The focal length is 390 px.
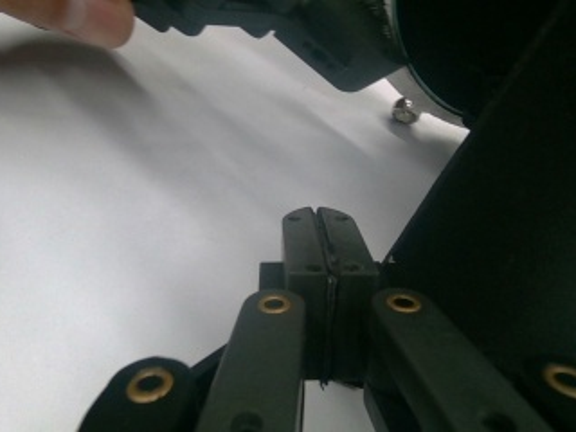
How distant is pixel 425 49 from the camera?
12.6 cm

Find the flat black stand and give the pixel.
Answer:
[531,224]

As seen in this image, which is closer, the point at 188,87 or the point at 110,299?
the point at 110,299

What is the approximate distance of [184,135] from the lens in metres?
0.150

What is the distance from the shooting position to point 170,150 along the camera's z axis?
0.145 meters

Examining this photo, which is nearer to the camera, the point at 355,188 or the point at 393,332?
the point at 393,332

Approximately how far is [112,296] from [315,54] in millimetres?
96

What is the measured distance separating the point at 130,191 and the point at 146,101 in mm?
45

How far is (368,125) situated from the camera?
16.4 cm

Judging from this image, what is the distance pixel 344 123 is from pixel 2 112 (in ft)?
0.440

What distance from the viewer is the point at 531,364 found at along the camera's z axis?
56 mm

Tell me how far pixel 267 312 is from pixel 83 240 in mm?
85

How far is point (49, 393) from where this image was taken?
3.86 inches

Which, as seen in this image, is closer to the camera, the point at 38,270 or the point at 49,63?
the point at 38,270

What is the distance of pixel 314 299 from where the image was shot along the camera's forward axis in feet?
0.245

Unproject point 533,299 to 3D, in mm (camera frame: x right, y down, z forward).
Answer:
(47, 16, 75)

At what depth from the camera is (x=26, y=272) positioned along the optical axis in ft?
0.377

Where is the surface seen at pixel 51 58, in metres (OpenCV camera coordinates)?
(-0.103, -0.068, 0.166)
